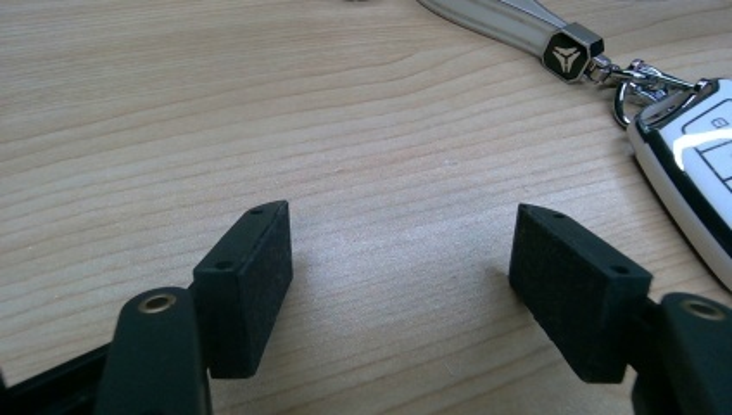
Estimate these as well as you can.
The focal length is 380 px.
Hey, which is nearer the camera, the spot at column 430, row 89 or the fob at pixel column 691, row 173?
Answer:
the fob at pixel column 691, row 173
How far off is the spot at column 506, row 248 from whoever took this picture?
Answer:
4.4 in
please estimate depth for the spot at column 606, row 310
Answer:
2.5 in
What distance is there between the spot at column 506, row 248 and the fob at pixel column 691, row 173?
Answer:
2.2 in
Camera-to-spot at column 104, row 185 range?
Answer:
4.7 in
The spot at column 168, row 358 from the spot at column 618, row 147, distance?
Answer:
5.7 in
How far does the spot at column 618, row 147 lie from the point of view of this shot?
Answer:
5.1 in
I want the one farther from the camera, the spot at column 256, row 106 or the spot at column 168, row 358.
Answer:
the spot at column 256, row 106
